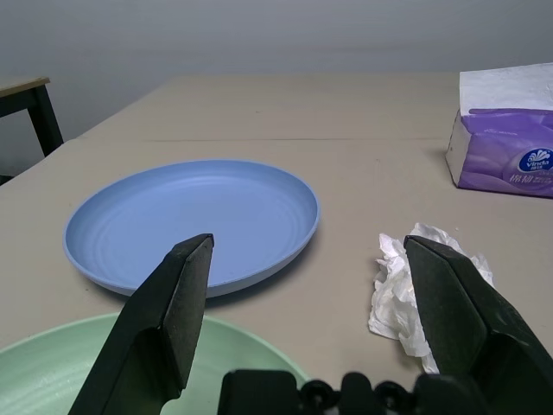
Input: How far is point (x=365, y=186) from me, looking through this camera? Roughly is fine. Say it as you would aloud.
Output: three hundred forty-six millimetres
Input: What's the distance from my viewpoint to point (x=191, y=22)? Roughly is fine. Say it as you would aloud.
Output: one thousand two hundred twenty-one millimetres
Input: Which is the far one, point (x=215, y=249) or point (x=96, y=332)?
Output: point (x=215, y=249)
